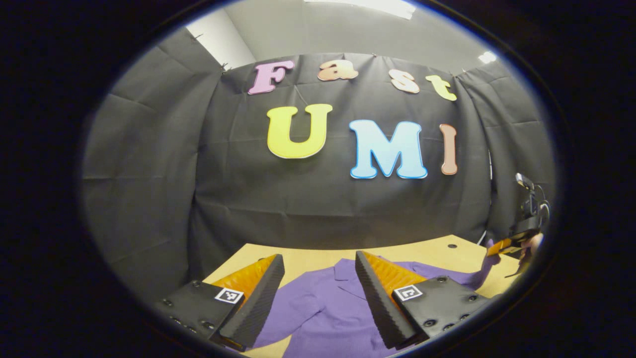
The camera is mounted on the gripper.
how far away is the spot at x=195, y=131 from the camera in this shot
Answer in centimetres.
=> 81.3 centimetres
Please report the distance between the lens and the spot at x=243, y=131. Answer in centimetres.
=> 81.6 centimetres
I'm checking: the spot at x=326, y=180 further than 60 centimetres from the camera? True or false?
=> True
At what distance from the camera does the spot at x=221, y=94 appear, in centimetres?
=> 86.0 centimetres
